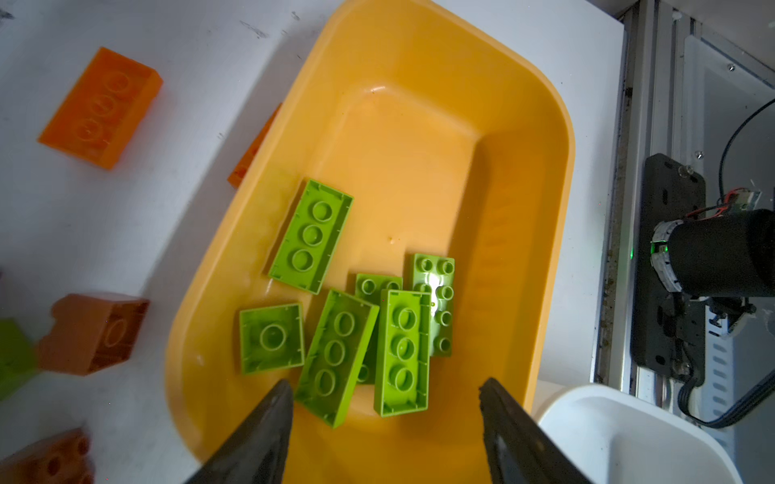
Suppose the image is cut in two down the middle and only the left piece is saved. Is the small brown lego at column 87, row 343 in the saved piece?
yes
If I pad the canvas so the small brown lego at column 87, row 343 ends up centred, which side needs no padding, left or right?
right
